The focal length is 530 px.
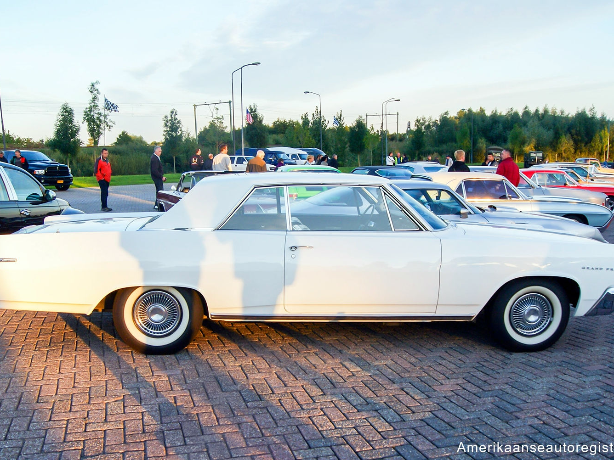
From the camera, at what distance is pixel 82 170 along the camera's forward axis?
4482 centimetres

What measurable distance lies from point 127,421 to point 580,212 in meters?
10.4

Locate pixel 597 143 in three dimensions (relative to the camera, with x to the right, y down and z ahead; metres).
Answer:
(34.72, -10.29, 63.46)

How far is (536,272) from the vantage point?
444cm

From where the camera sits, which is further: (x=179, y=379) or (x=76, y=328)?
(x=76, y=328)

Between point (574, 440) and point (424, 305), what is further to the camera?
point (424, 305)

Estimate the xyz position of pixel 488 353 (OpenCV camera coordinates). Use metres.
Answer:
(1.58, 1.07, 4.62)

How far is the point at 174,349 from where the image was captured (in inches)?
174

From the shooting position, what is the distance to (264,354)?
4.53 metres

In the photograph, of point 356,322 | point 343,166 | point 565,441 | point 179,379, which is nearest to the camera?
point 565,441

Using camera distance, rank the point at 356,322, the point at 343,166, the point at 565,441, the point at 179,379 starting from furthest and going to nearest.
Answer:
1. the point at 343,166
2. the point at 356,322
3. the point at 179,379
4. the point at 565,441

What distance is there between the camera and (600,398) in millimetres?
3731

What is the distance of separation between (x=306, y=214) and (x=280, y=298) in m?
0.77

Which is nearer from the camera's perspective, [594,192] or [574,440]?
[574,440]

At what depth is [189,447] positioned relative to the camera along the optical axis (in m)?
3.02

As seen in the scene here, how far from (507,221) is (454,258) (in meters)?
3.88

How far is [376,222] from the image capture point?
4565 millimetres

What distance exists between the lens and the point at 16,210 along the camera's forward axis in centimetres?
678

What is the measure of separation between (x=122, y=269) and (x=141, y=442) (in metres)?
1.58

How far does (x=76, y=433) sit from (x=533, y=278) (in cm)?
369

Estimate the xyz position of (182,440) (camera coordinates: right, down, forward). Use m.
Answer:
(-0.73, 1.24, 3.10)

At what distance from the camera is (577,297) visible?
15.2ft

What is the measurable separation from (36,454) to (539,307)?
3.93 m
